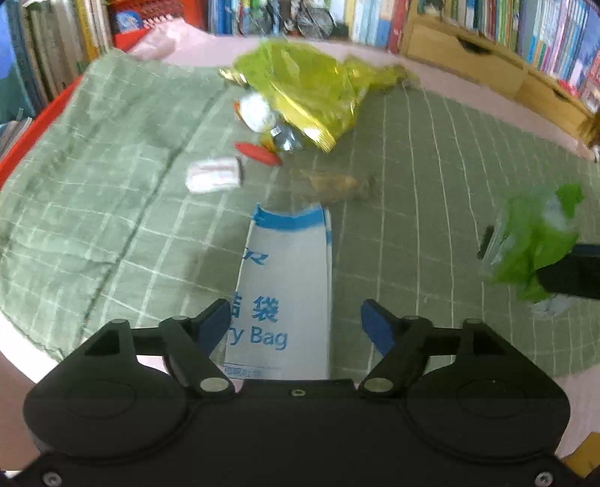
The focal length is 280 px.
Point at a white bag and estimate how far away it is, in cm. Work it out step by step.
Pixel: (289, 285)
Endpoints: (235, 291), (331, 293)
Apparent size = √((331 - 235)² + (293 - 291)²) = 96 px
Physical size ≈ 6.2 cm
Depth = focal length × physical size / apparent size = 280 × 6.2 / 96 = 18.1 cm
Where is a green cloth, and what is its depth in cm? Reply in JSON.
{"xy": [113, 150], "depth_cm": 23.3}
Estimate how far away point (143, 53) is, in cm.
32.8
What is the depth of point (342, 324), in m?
0.17
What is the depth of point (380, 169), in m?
0.23
